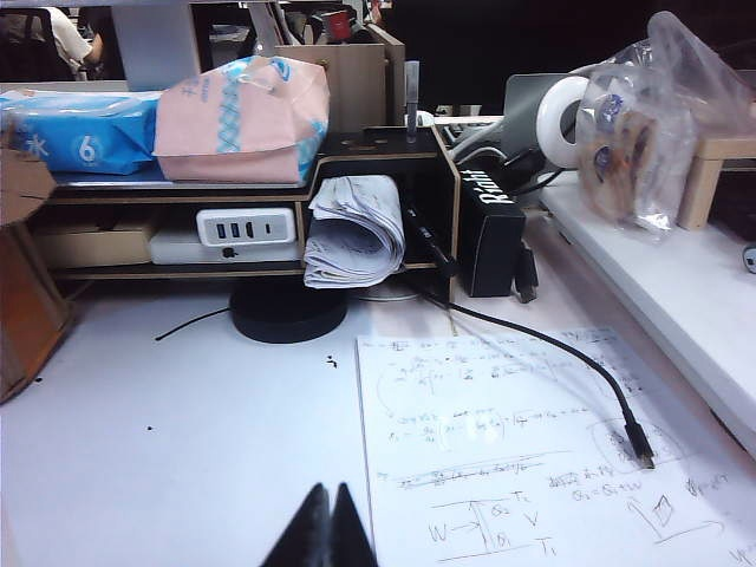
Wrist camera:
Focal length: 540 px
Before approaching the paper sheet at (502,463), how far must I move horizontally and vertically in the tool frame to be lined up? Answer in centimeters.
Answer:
right by 7.5 / down by 17.6
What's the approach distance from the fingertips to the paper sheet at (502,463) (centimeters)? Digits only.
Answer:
15.4
